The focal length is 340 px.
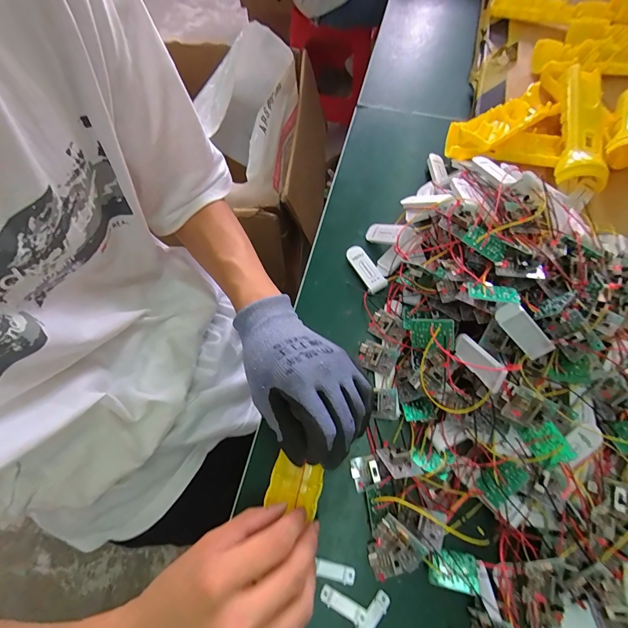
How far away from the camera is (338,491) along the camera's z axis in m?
0.29

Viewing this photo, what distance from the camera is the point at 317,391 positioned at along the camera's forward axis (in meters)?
0.25

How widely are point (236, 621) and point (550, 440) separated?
24.6cm

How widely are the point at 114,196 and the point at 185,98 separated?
10.6 centimetres

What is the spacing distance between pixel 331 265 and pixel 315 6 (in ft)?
3.29

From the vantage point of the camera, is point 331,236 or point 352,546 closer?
point 352,546

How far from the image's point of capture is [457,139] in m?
0.39

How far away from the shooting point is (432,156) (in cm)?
42.0

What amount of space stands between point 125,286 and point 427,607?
1.314 ft

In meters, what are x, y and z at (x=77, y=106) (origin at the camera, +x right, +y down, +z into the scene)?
(-0.159, -0.140, 0.226)

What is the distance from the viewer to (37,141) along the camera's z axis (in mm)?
201

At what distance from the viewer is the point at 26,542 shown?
0.93m

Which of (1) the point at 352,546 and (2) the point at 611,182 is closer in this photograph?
(1) the point at 352,546

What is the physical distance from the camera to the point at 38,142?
202 mm

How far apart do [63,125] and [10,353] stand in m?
0.16

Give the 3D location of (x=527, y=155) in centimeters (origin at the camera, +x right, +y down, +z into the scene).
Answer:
(24.5, -18.2, 38.7)

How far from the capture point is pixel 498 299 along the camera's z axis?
0.26 metres

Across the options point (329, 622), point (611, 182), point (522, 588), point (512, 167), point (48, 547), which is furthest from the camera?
point (48, 547)

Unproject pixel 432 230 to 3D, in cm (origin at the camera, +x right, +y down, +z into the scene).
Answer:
(11.9, -8.4, 33.8)

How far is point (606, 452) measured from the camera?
27.5 centimetres

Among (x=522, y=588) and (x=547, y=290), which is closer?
(x=522, y=588)

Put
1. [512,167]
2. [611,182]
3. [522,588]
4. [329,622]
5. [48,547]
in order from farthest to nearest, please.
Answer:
[48,547], [611,182], [512,167], [329,622], [522,588]

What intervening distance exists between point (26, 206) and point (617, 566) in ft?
1.56
